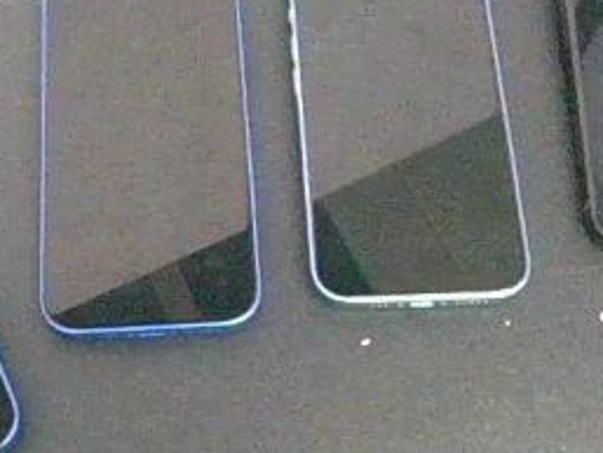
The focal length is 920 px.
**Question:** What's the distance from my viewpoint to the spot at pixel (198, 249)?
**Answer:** 30 cm

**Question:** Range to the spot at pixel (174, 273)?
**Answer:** 30 cm

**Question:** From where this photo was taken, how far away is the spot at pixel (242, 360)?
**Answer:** 29 cm

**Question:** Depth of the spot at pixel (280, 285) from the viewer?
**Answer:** 30 cm

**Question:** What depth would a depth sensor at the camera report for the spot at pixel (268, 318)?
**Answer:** 30 cm

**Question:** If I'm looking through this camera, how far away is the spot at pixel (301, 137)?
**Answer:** 32 cm

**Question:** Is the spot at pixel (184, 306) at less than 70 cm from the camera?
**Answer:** Yes

